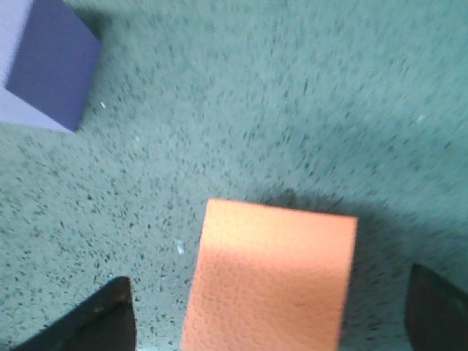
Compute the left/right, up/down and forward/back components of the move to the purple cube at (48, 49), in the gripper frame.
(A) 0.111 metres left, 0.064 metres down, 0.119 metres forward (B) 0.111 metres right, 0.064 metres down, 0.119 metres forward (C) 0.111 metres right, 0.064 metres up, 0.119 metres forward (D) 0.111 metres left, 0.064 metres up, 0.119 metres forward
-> (D) 0.111 metres left, 0.064 metres up, 0.119 metres forward
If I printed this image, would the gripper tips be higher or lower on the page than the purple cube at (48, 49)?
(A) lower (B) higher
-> (A) lower
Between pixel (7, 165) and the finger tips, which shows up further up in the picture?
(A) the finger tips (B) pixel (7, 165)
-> (B) pixel (7, 165)
